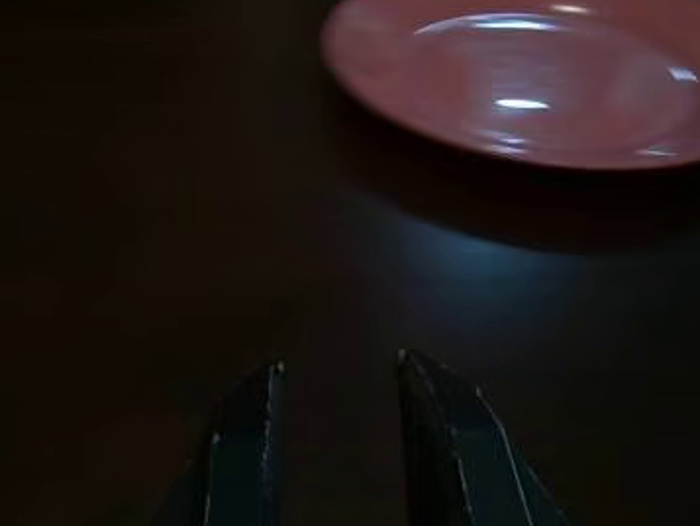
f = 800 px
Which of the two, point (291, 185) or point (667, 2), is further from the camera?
point (667, 2)
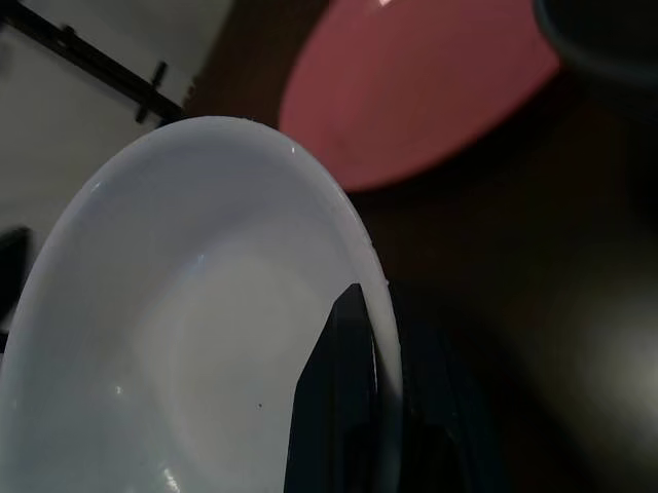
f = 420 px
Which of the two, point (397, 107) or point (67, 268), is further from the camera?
point (397, 107)
